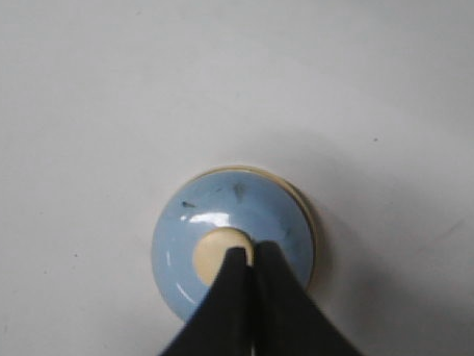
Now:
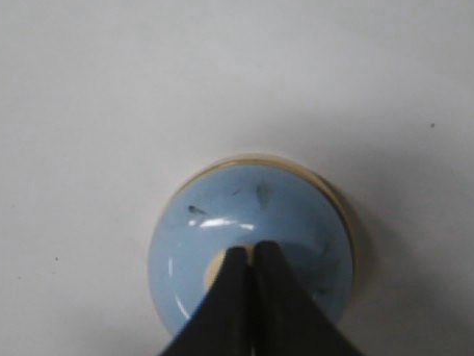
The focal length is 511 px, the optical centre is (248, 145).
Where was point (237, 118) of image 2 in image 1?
[221, 137]
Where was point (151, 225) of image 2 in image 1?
[152, 225]
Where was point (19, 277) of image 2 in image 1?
[44, 270]
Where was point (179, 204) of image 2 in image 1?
[175, 202]
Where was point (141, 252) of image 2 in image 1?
[145, 247]
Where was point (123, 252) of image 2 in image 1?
[129, 248]
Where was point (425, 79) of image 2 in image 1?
[370, 104]
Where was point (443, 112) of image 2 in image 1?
[384, 130]
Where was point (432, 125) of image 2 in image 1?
[377, 140]
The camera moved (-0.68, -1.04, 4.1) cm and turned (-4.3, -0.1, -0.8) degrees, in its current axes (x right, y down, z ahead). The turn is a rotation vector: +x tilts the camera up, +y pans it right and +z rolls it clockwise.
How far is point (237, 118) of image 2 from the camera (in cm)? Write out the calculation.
Match in image 1: (221, 137)
Lens distortion: small
Corrected for the turn = (221, 137) rotated by (4.3, 0.1, 0.8) degrees = (222, 98)
Shift in y = 98 - 118 = -20 px
Pixels from centre = 98 - 145 = -47 px
Depth = (focal length * move down - pixels from centre * move ahead) / shift = (511 * (-1.04) - (-47) * 4.1) / (-20) = (-531.44 - (-192.7)) / (-20) = -338.74 / (-20) = 16.9 cm
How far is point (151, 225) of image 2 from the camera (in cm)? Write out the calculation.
Match in image 1: (152, 225)
Lens distortion: small
Corrected for the turn = (152, 225) rotated by (4.3, 0.1, 0.8) degrees = (153, 185)
Shift in y = 185 - 225 = -40 px
Pixels from centre = 185 - 145 = 40 px
Depth = (focal length * move down - pixels from centre * move ahead) / shift = (511 * (-1.04) - 40 * 4.1) / (-40) = (-531.44 - 164) / (-40) = -695.44 / (-40) = 17.4 cm
